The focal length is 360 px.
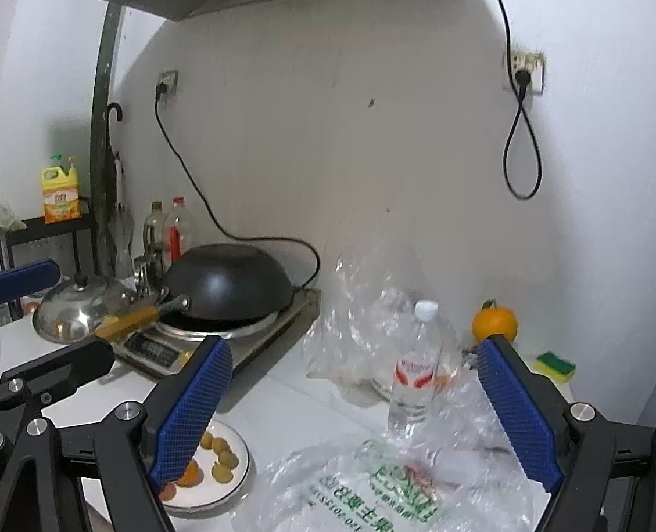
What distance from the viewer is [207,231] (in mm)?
1007

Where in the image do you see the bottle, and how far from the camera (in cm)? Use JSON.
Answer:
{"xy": [414, 375], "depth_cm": 47.1}

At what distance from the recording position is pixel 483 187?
688 millimetres

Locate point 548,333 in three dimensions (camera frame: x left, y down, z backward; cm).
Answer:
(-50.4, 16.6, -70.2)

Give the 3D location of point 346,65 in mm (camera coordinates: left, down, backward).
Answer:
(-37, -460, -731)

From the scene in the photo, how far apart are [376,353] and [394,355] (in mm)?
31

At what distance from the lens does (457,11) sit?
1.963ft

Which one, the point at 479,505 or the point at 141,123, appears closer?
the point at 479,505

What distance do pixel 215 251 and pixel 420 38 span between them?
0.658 metres

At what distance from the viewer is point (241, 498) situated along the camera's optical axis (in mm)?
382

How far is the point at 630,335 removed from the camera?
0.615 metres

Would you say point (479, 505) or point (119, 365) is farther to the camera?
point (119, 365)

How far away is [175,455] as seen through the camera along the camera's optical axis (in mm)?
76

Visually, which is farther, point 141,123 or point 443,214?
point 141,123

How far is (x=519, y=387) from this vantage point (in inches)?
3.35

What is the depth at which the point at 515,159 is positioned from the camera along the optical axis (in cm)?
64.5

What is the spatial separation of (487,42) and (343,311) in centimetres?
62.8

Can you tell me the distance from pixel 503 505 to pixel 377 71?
0.837 metres
